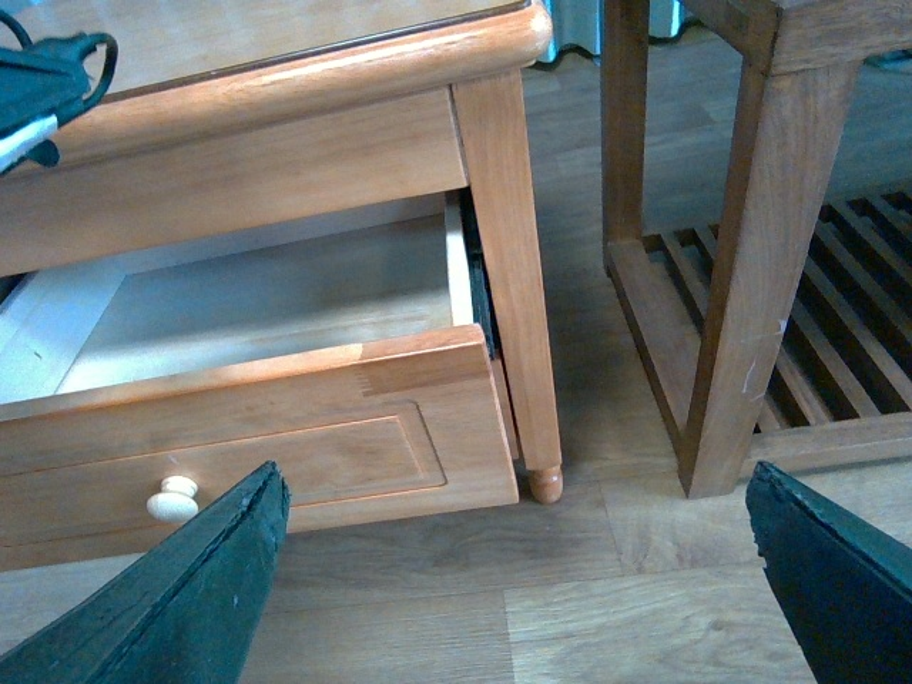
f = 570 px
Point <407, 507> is 278 millimetres above the floor.
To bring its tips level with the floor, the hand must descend 494 millimetres.
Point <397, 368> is 397 millimetres above the floor.
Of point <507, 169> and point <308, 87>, point <507, 169> is lower.
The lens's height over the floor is 583 millimetres.
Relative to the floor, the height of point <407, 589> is 0 millimetres.
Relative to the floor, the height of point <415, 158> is 433 millimetres.
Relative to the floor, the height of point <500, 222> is 379 millimetres.
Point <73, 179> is 463 millimetres above the floor.
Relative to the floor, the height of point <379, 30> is 498 millimetres.
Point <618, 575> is 0 millimetres above the floor.
